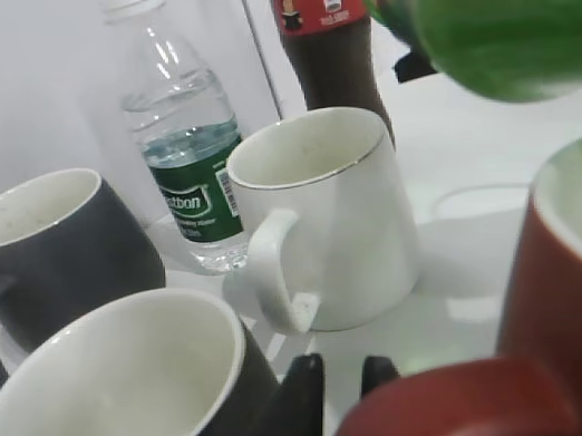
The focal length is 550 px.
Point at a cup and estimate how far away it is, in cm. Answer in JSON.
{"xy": [325, 211], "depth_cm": 24.2}
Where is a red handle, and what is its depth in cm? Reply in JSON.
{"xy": [436, 423], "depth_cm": 6.9}
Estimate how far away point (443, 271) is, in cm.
29.5
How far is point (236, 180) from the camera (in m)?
0.255
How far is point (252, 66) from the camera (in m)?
0.475
